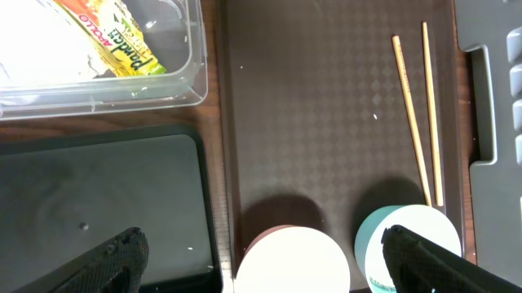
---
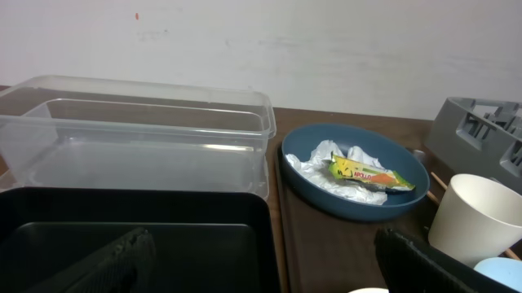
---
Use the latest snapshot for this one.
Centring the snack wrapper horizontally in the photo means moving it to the left.
